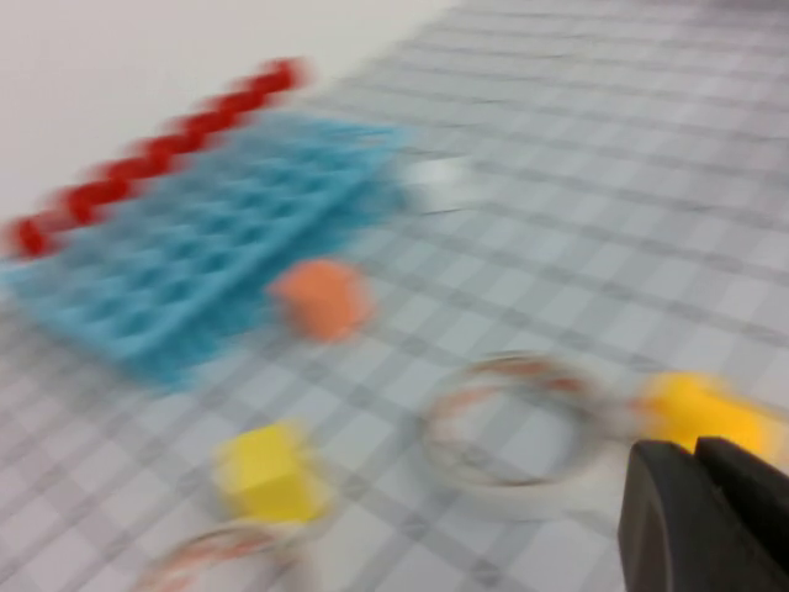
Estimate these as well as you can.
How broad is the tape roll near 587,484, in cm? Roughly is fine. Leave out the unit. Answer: 9
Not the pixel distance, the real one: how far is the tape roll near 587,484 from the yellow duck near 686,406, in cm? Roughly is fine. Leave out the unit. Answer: 5
